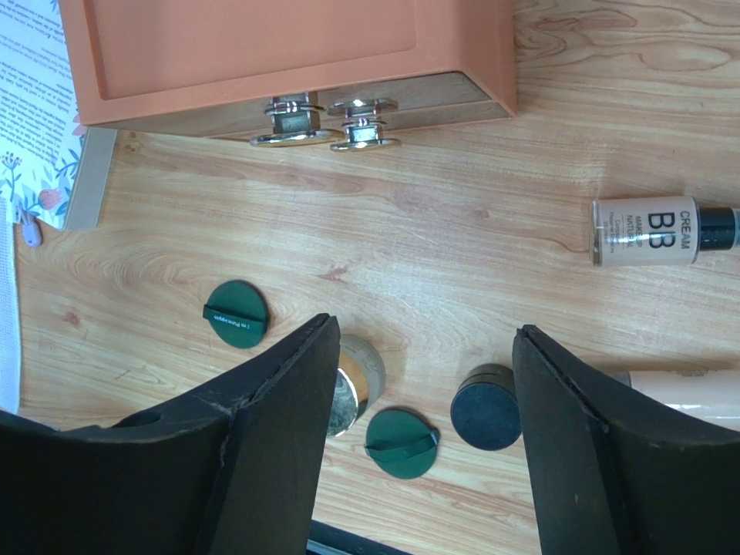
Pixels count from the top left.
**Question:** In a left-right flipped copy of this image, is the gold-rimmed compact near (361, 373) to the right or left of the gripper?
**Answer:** Right.

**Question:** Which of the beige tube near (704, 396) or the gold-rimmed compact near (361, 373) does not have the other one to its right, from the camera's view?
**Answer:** The beige tube.

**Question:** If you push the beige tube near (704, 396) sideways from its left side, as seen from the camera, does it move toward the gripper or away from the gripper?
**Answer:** Away from the gripper.

